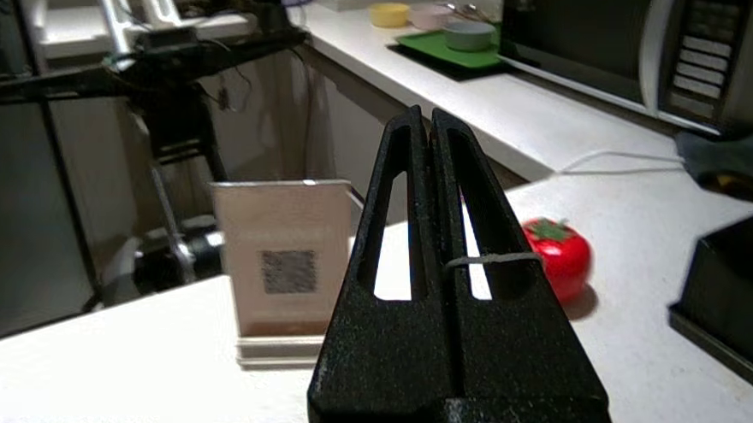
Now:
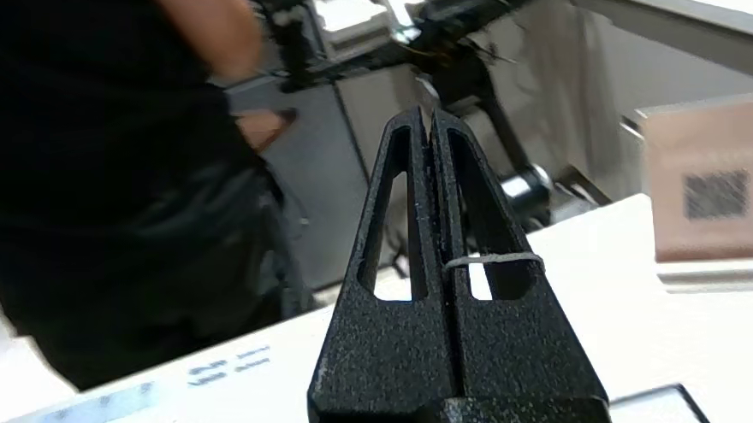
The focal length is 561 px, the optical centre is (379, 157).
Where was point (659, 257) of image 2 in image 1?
[242, 330]
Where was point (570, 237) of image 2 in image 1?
[176, 303]
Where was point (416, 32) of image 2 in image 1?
[130, 63]
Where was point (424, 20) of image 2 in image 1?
[138, 52]
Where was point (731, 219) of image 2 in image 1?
[304, 294]
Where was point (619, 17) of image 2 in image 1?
[342, 85]
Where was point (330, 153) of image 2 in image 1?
[31, 182]
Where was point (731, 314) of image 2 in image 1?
[288, 393]
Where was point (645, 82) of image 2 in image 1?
[359, 149]
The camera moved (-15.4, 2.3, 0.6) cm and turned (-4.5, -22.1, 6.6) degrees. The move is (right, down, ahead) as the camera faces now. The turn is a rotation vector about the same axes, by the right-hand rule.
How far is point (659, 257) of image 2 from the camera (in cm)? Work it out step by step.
Same point in image 1: (242, 330)
Lens distortion: small
Corrected for the turn = (242, 330) rotated by (4.5, 22.1, -6.6) degrees = (479, 282)
Parallax in x = 479 - 659 = -180 px
Pixels from centre = 479 - 379 = 100 px
Depth = (focal length * move right - pixels from centre * move ahead) / parallax = (561 * (-15.4) - 100 * 0.6) / (-180) = (-8639.4 - 60) / (-180) = -8699.4 / (-180) = 48.3 cm
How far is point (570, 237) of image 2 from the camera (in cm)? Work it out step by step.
Same point in image 1: (176, 303)
Lens distortion: small
Corrected for the turn = (176, 303) rotated by (4.5, 22.1, -6.6) degrees = (416, 259)
Parallax in x = 416 - 570 = -154 px
Pixels from centre = 416 - 379 = 37 px
Depth = (focal length * move right - pixels from centre * move ahead) / parallax = (561 * (-15.4) - 37 * 0.6) / (-154) = (-8639.4 - 22.2) / (-154) = -8661.6 / (-154) = 56.2 cm
